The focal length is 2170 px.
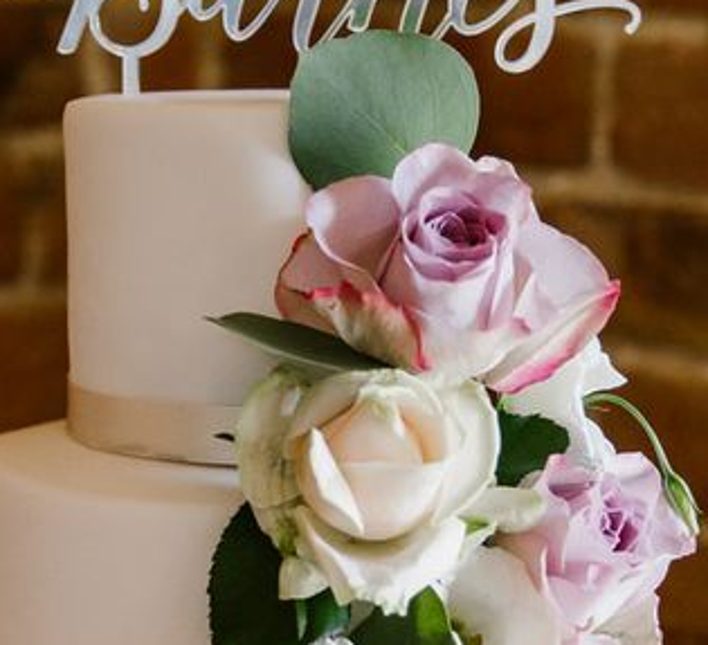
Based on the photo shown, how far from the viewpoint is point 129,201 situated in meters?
1.00

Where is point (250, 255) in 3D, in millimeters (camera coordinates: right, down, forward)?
(-47, -30, 982)

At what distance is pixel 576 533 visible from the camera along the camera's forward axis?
0.92 m

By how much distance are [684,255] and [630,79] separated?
11 cm

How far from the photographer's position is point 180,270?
39.0 inches

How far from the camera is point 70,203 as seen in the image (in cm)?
105

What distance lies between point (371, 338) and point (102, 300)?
177 mm

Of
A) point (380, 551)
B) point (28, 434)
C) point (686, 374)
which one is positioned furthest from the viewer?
point (686, 374)

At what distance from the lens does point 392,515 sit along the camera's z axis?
848mm

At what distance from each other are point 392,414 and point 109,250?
21 centimetres

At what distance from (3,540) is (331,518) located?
0.72ft

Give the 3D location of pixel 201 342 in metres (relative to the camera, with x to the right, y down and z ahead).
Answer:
(-0.07, 0.01, 0.99)

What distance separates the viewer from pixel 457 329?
87cm

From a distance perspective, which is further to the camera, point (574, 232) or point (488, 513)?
point (574, 232)

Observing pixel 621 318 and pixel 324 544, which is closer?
pixel 324 544

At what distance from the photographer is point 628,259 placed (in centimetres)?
138

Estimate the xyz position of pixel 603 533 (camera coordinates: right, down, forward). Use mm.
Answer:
(106, 89, 938)

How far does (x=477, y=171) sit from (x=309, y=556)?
170 millimetres

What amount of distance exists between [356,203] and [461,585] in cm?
17

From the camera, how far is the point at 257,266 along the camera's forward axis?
0.98m

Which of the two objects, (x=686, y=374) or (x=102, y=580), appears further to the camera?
(x=686, y=374)

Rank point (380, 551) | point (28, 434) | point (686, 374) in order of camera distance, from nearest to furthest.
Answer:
point (380, 551) → point (28, 434) → point (686, 374)

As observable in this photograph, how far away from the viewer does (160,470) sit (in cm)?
101
